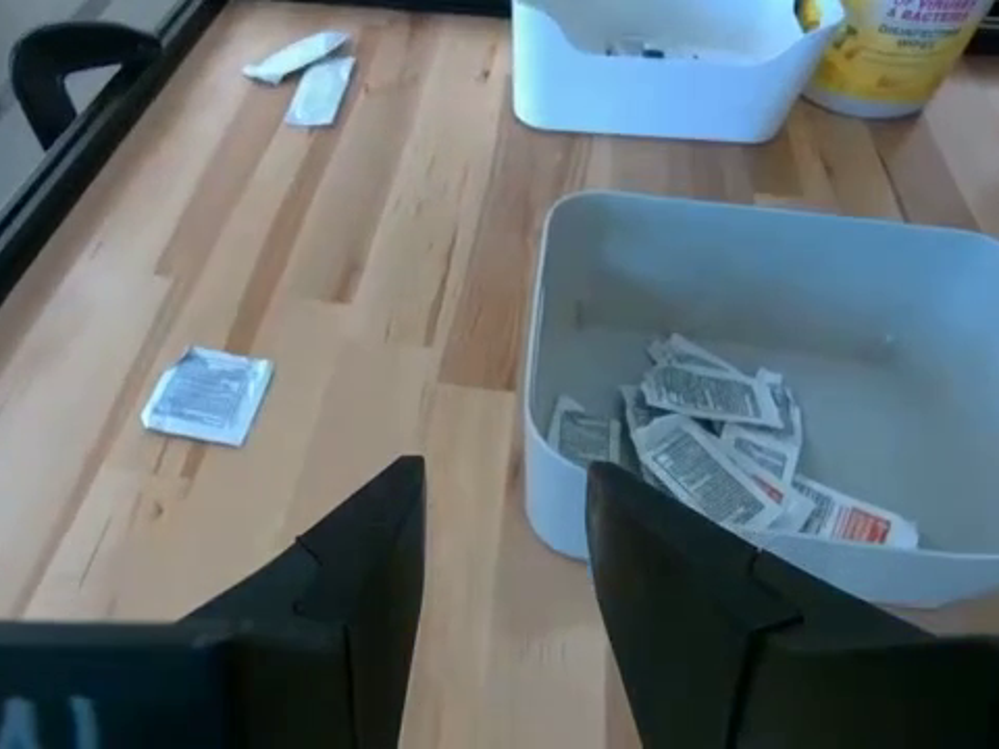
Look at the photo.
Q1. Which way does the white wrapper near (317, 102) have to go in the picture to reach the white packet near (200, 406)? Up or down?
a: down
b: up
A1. a: down

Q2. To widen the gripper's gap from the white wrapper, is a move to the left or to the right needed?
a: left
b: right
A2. b: right

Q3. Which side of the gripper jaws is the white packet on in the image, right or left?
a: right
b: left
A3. b: left

